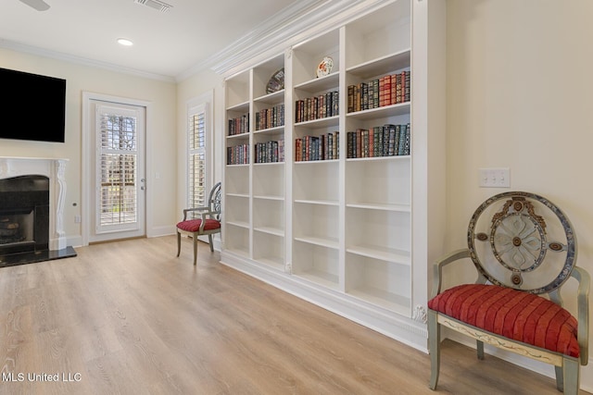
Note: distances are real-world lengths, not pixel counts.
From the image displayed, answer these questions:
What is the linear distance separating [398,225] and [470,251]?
0.60 meters

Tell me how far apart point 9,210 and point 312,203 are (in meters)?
4.12

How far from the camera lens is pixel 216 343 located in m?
2.03

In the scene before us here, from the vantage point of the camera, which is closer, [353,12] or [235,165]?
[353,12]

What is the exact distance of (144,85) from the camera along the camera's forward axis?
17.3 ft

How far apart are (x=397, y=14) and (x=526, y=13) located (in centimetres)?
80

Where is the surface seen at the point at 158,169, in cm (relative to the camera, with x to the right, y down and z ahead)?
(-243, -49, 546)

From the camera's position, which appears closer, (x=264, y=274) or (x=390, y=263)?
(x=390, y=263)

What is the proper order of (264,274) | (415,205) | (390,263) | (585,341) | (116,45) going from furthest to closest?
(116,45), (264,274), (390,263), (415,205), (585,341)

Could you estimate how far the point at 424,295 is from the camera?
1.95m

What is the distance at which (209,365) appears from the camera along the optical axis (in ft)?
5.85

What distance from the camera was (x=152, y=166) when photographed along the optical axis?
5367mm

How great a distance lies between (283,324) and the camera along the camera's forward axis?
90.4 inches

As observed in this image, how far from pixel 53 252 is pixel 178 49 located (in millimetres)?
3280

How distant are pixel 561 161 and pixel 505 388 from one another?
4.08 feet

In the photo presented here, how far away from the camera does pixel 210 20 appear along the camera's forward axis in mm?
3422

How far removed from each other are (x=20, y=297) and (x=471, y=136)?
3855 millimetres

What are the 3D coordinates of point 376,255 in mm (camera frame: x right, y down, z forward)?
(581, 423, 2238)

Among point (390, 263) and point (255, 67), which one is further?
point (255, 67)

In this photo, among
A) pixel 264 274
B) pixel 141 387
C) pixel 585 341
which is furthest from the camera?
pixel 264 274

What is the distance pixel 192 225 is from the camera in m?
3.86

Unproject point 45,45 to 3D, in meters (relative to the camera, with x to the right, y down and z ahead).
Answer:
(-3.37, -2.04, 4.16)

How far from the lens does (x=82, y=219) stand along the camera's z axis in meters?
4.73
